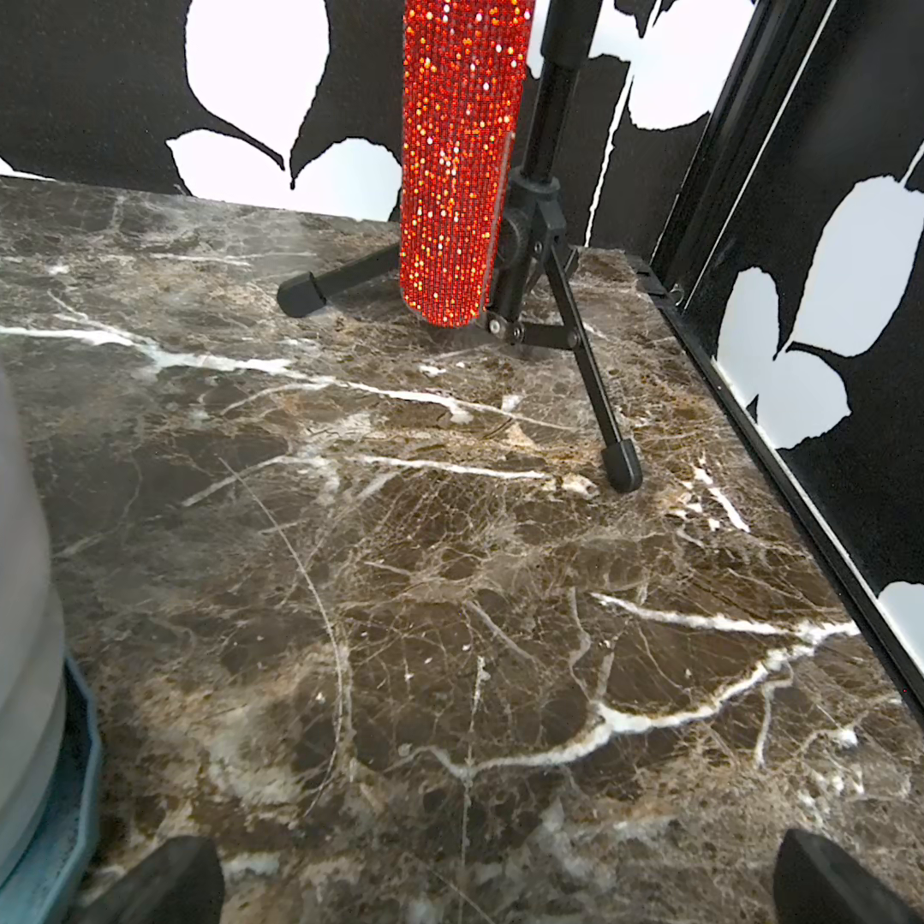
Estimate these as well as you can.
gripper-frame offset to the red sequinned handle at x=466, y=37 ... left: 0.8 centimeters, up: 13.1 centimeters and forward: 14.2 centimeters
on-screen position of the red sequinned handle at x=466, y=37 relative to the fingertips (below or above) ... above
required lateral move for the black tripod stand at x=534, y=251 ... right
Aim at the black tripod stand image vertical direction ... up
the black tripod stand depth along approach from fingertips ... 22.1 centimeters
